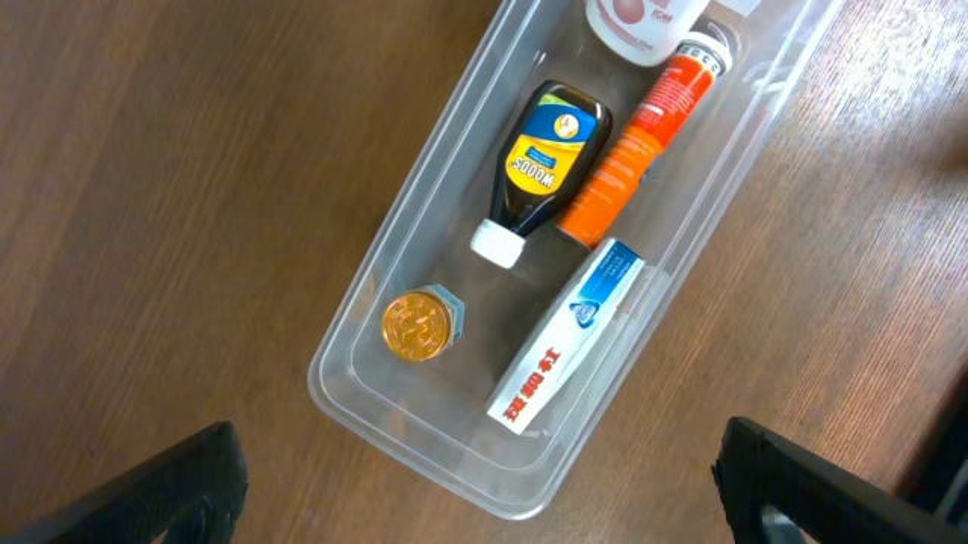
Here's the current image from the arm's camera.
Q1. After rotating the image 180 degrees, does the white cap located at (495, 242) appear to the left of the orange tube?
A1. no

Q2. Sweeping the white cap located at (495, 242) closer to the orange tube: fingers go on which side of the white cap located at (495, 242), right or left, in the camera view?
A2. left

